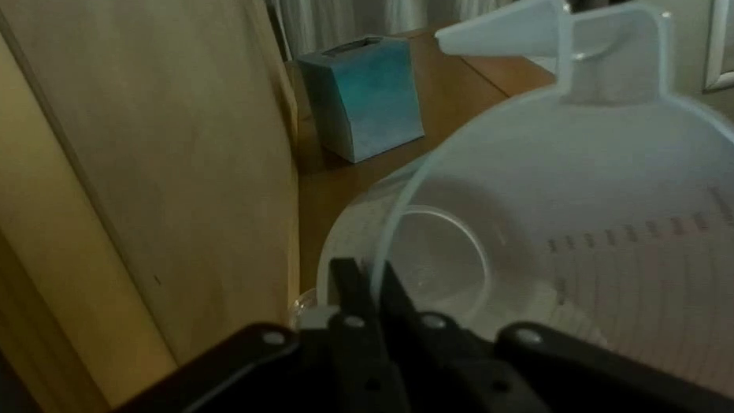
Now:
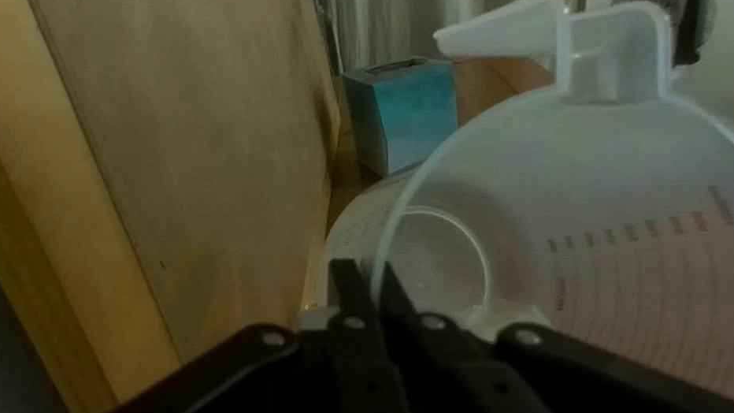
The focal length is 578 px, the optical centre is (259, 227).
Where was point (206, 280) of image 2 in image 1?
[199, 287]
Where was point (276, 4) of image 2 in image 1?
out of view
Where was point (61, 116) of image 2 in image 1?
[32, 124]
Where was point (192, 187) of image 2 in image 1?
[173, 190]
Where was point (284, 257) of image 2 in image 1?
[266, 252]
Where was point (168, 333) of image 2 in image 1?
[169, 351]
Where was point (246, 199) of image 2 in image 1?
[225, 196]
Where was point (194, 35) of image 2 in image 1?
[156, 26]
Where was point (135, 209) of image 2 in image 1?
[121, 220]
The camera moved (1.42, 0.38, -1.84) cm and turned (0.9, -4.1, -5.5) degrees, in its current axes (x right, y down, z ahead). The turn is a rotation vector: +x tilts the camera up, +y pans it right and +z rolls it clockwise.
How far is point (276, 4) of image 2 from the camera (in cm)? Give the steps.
In image 1: out of view, so can't triangulate
Depth by eye ≈ 60.4 cm
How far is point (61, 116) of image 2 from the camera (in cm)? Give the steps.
In image 1: (32, 124)
Lens distortion: small
Corrected for the turn = (32, 124) rotated by (-0.9, 4.1, 5.5) degrees = (89, 117)
Parallax in x = 89 - 61 = 28 px
Pixels from centre = 89 - 259 = -170 px
Depth = (focal length · move right - pixels from centre · move ahead) / parallax = (578 · 1.42 - (-170) · (-1.84)) / 28 = (820.76 - 312.8) / 28 = 507.96 / 28 = 18.1 cm
